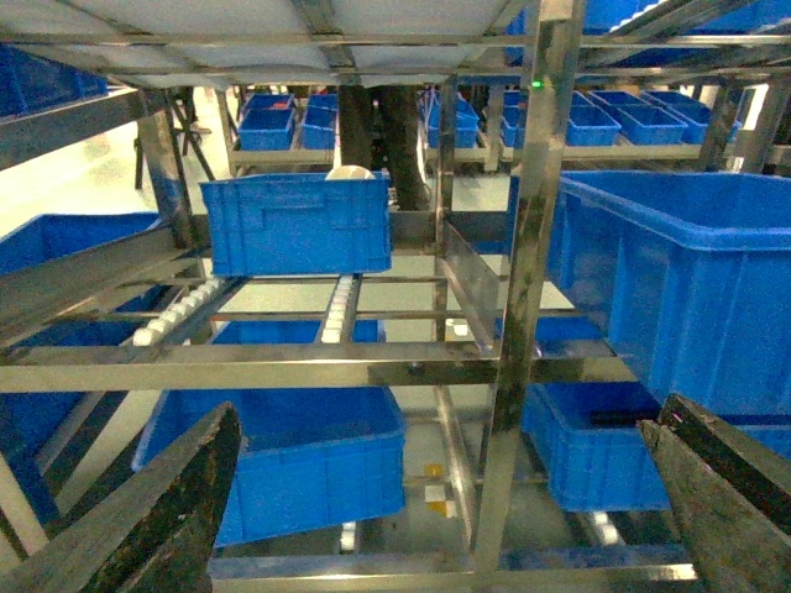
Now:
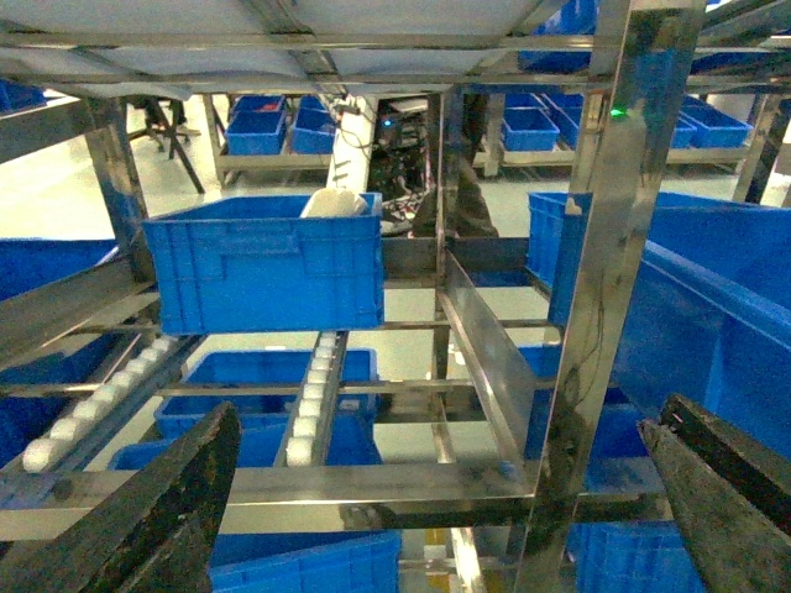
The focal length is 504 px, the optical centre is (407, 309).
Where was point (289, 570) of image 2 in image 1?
[316, 455]
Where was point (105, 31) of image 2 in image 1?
[194, 32]
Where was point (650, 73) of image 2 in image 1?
[554, 59]
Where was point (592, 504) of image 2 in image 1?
[542, 366]
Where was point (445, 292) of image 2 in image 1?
[443, 257]
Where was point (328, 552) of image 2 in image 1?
[346, 443]
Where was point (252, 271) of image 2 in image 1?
[286, 223]
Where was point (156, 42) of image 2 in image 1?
[228, 39]
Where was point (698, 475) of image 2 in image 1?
on the gripper
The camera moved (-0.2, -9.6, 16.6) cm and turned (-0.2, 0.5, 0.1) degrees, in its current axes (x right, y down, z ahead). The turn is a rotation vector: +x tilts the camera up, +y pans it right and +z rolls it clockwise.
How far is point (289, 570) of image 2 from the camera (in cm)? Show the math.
In image 1: (316, 455)
Lens distortion: small
Corrected for the turn = (316, 455) rotated by (0.2, -0.5, -0.1) degrees = (312, 453)
Parallax in y = 453 − 570 = -117 px
Pixels from centre = 453 − 309 = 144 px
Depth = (focal length × move down − pixels from centre × move ahead) ÷ parallax = (504 × (-9.6) − 144 × 16.6) ÷ (-117) = (-4838.4 − 2390.4) ÷ (-117) = -7228.8 ÷ (-117) = 61.8 cm
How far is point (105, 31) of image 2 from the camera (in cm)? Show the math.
In image 1: (194, 32)
Lens distortion: small
Corrected for the turn = (194, 32) rotated by (0.2, -0.5, -0.1) degrees = (188, 29)
Parallax in x = 188 − 105 = 83 px
Pixels from centre = 188 − 407 = -219 px
Depth = (focal length × move right − pixels from centre × move ahead) ÷ parallax = (504 × (-0.2) − (-219) × 16.6) ÷ 83 = (-100.8 − (-3635.4)) ÷ 83 = 3534.6 ÷ 83 = 42.6 cm
